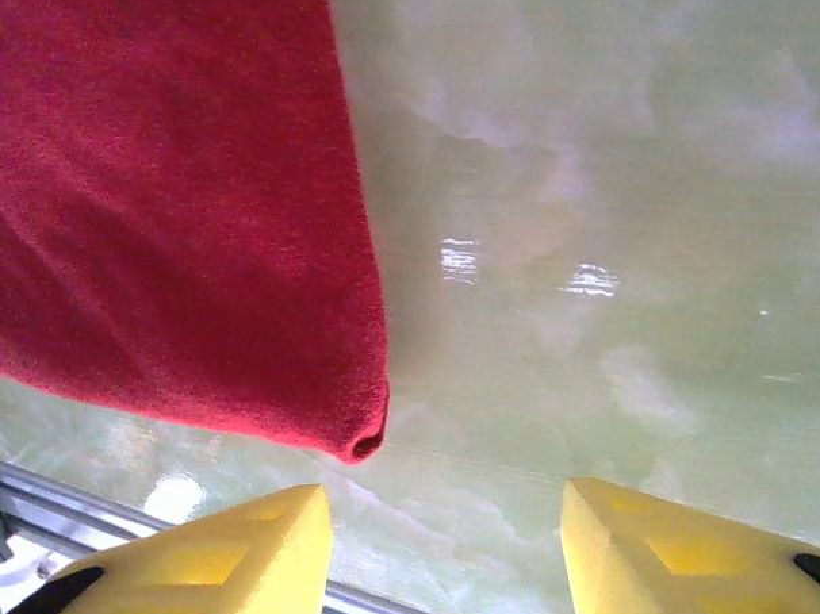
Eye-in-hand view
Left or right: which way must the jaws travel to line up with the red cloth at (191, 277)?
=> left
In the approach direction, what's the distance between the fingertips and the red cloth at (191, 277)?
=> approximately 5.3 cm
